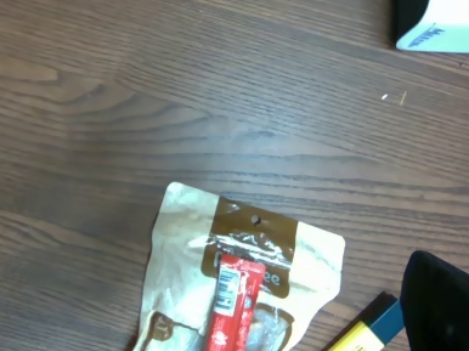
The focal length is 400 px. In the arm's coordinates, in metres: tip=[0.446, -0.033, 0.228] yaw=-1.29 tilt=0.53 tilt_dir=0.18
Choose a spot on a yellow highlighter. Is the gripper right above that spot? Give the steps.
Yellow highlighter: at (371, 334)
Spot straight below the gripper: (168, 196)
Error right in the image ≈ 0.162 m
Error up in the image ≈ -0.108 m
Image right, in the arm's axes = (cos(yaw), sin(yaw)) = (cos(-1.29), sin(-1.29)) = (0.277, -0.961)
Image up, in the arm's axes = (-sin(yaw), cos(yaw)) = (0.961, 0.277)
Move = error right × image right + error up × image up = 0.162 × (0.277, -0.961) + (-0.108) × (0.961, 0.277) = (-0.059, -0.186) m
New position = tip + move = (0.446, -0.033) + (-0.059, -0.186) = (0.387, -0.219) m
Distance to move = √((-0.059)² + (-0.186)²) = 0.195 m
Lined up (within 0.02 m)? 0.195 ≥ 0.02, so no
